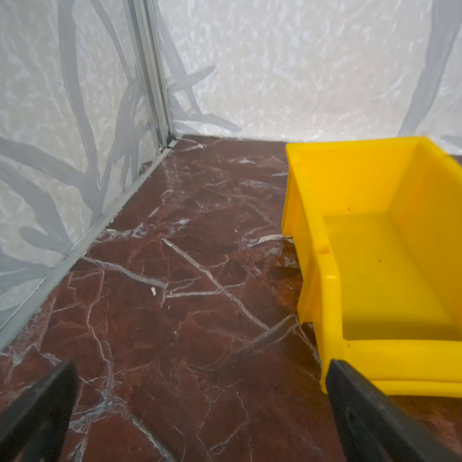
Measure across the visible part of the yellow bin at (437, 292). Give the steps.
Actual size ≈ 19.0 cm
Opposite edges: (427, 138), (427, 395)
Size in pixels = 395 - 138 = 257 px
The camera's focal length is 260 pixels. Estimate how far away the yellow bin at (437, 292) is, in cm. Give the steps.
Depth = focal length * actual size / size in pixels = 260 * 19.0 / 257 = 19.2 cm
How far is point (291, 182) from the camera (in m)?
0.22
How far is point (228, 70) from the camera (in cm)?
40.8
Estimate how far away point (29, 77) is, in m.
0.28
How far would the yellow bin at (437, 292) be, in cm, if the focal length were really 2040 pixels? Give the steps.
Depth = focal length * actual size / size in pixels = 2040 * 19.0 / 257 = 150.8 cm
